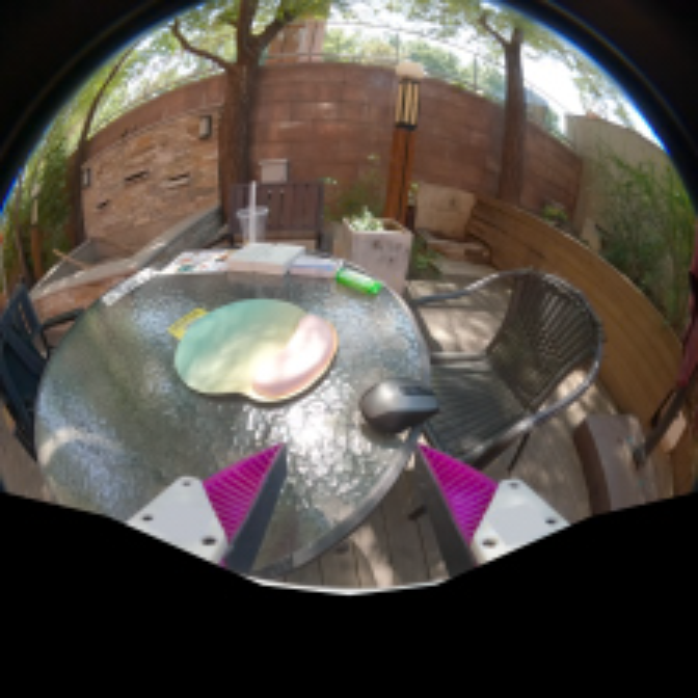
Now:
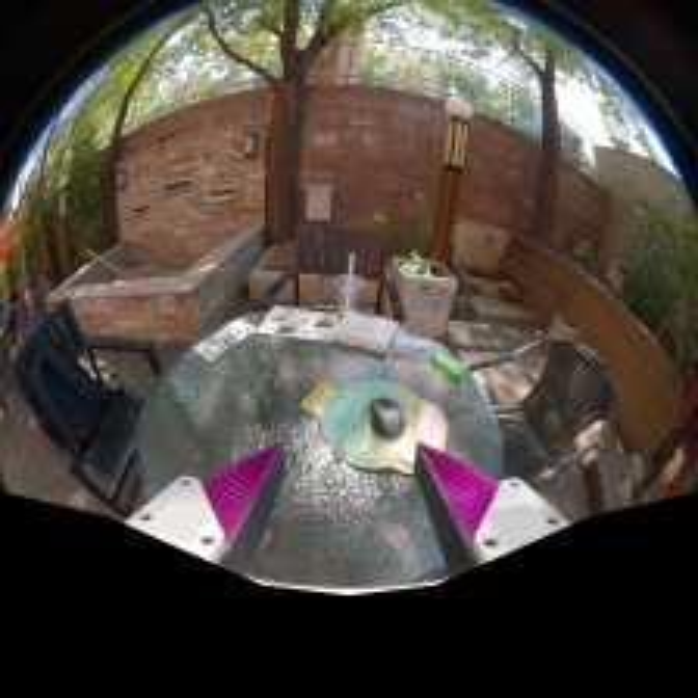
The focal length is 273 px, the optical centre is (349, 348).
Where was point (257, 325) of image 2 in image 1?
[160, 270]
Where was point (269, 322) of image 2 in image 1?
[173, 265]
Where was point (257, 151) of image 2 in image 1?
[210, 132]
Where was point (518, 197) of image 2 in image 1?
[483, 160]
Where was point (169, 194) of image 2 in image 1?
[129, 185]
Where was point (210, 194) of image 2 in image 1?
[167, 180]
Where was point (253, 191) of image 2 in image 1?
[208, 172]
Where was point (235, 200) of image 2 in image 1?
[191, 183]
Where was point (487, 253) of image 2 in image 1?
[452, 216]
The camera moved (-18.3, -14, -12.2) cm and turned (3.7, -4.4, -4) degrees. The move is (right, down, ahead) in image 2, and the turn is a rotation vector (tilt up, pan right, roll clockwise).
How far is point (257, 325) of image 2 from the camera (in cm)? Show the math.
In image 1: (160, 270)
Lens distortion: too large to triangulate
Estimated depth ≈ 75.5 cm
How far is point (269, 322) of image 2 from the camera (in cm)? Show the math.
In image 1: (173, 265)
Lens distortion: too large to triangulate
Estimated depth ≈ 77.1 cm
